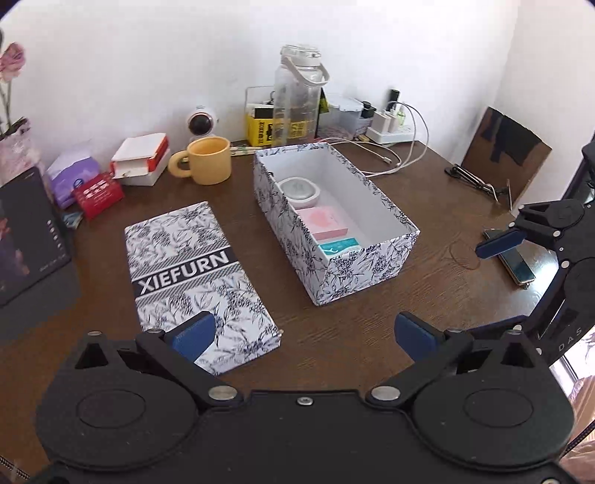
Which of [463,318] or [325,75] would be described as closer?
[463,318]

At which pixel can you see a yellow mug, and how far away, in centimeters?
(208, 160), 51.0 centimeters

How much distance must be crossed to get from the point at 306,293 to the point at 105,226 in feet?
1.330

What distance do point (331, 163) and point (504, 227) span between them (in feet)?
1.574

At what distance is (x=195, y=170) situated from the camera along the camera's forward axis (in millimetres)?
529

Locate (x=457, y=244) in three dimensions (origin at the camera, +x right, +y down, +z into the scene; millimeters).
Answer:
(311, -3, 512)

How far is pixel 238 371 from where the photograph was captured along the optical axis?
0.305 m

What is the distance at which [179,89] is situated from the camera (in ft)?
1.774

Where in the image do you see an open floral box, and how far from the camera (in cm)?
(372, 260), 35.5 cm

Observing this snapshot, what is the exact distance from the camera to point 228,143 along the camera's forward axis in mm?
538

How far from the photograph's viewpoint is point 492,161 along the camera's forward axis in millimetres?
1037

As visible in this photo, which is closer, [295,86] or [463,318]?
[463,318]

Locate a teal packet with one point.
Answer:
[340, 247]

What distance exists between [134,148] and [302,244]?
0.465 metres

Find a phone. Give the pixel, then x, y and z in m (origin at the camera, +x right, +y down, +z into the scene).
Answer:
(515, 260), at (0.457, 0.034, 0.480)

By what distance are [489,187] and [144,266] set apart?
86.9cm

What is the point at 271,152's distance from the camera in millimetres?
484

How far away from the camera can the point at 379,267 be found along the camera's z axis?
1.235ft

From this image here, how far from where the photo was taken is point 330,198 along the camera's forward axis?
0.547m

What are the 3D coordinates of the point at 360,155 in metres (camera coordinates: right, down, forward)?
(0.148, -0.242, 0.714)

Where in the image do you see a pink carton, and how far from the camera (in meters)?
[327,222], 0.476 meters

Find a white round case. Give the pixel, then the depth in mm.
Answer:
(299, 190), 515 mm
